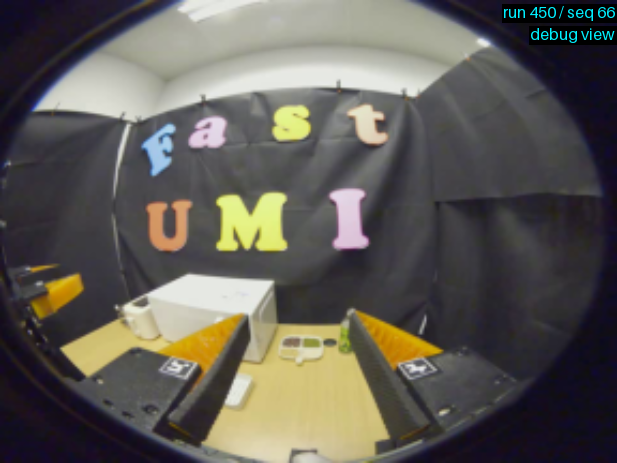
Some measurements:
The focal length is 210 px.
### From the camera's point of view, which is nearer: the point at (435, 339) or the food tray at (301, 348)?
food tray at (301, 348)

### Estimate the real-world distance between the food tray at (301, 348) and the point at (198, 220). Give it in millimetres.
851

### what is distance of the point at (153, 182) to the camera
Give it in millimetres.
968

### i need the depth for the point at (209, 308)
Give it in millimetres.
527

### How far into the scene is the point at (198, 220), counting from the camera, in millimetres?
973

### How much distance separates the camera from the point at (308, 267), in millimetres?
968

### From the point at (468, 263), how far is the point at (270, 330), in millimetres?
869

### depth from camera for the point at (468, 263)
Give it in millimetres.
666

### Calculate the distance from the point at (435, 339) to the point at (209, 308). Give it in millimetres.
1064

